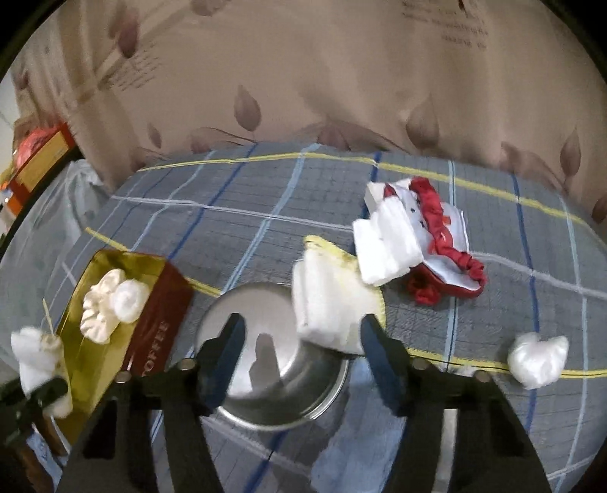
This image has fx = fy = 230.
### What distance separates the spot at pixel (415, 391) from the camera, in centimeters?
Somewhere near 6.4 centimeters.

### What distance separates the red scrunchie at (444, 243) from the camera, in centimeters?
Somewhere near 16.3 centimeters.

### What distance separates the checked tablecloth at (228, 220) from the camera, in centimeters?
Somewhere near 27.8 centimeters.

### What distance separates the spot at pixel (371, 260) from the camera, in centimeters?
Somewhere near 15.5 centimeters.

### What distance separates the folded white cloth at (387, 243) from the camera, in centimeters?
Somewhere near 15.2 centimeters.

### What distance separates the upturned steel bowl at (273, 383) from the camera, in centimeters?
Somewhere near 12.3 centimeters.

